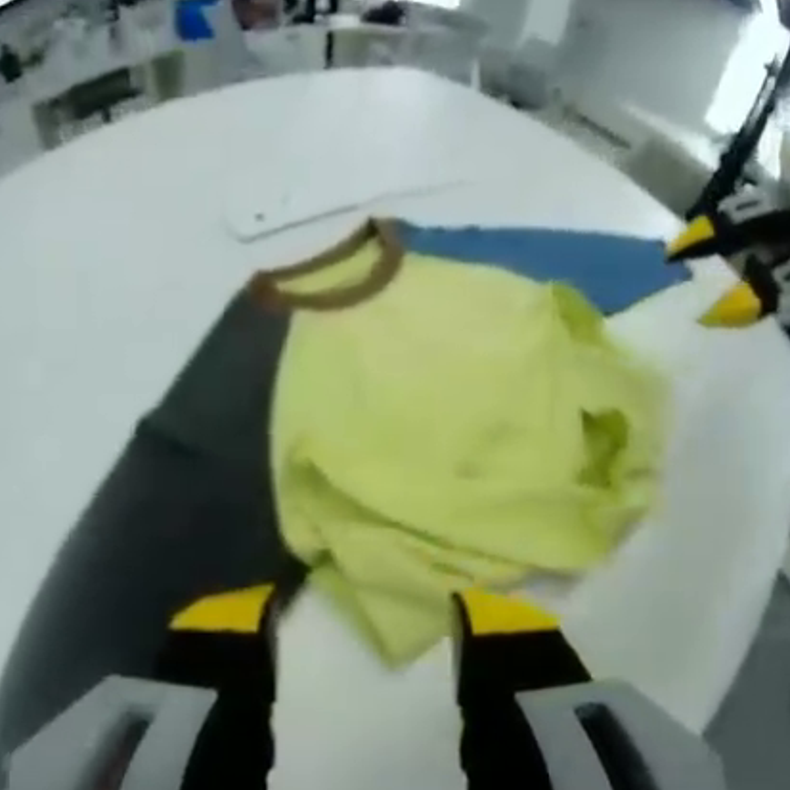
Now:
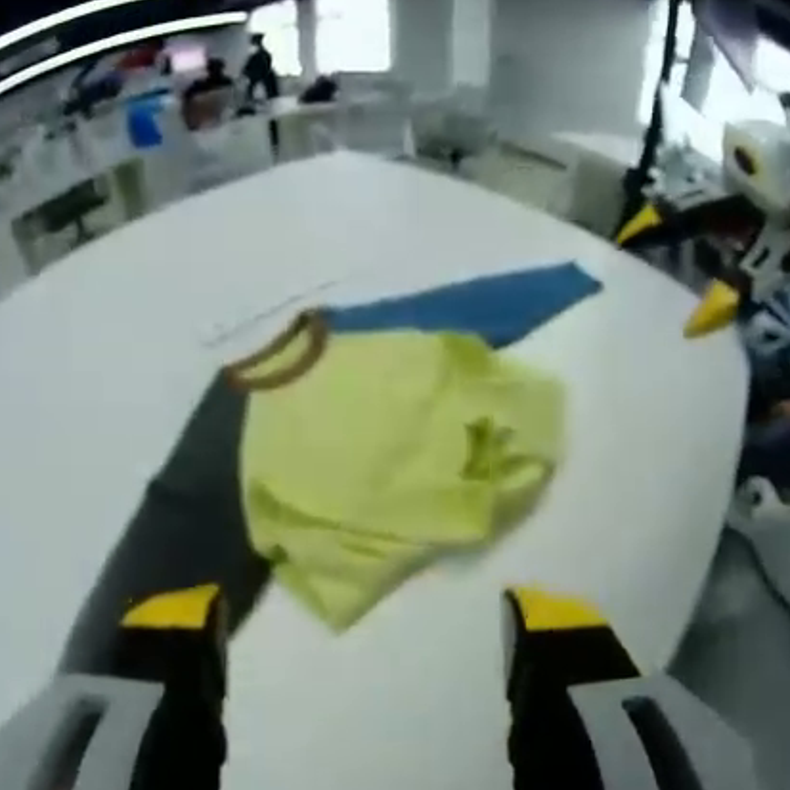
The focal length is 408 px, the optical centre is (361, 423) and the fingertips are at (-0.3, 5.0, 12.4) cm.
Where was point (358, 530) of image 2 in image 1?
[431, 535]
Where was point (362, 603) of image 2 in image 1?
[428, 634]
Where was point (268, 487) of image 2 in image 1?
[311, 453]
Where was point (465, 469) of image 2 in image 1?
[580, 472]
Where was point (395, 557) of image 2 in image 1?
[479, 578]
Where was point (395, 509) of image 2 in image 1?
[483, 513]
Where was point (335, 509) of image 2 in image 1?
[402, 500]
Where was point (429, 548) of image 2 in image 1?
[524, 572]
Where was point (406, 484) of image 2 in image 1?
[500, 480]
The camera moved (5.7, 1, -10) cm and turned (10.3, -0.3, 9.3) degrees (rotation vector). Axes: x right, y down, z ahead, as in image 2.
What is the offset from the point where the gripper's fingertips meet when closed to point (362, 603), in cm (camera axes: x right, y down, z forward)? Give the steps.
In image 1: (428, 634)
Lens distortion: too large to triangulate
Depth ≈ 27.0 cm
Right of the camera ≈ 0.1 cm
Down from the camera ≈ 12.8 cm
Offset = (right, down, depth) - fingertips = (0.1, 12.8, 27.0) - (-0.3, 5.0, 12.4) = (0.4, 7.8, 14.6) cm
Would closing now pinch that exact spot? no
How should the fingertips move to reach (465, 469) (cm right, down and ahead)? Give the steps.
In image 1: (580, 472)
Lens distortion: too large to triangulate
Depth ≈ 31.8 cm
Right of the camera ≈ 8.4 cm
Down from the camera ≈ 3.7 cm
Offset = (right, down, depth) - fingertips = (8.4, 3.7, 31.8) - (-0.3, 5.0, 12.4) = (8.7, -1.3, 19.4) cm
Would closing now pinch that exact spot? no
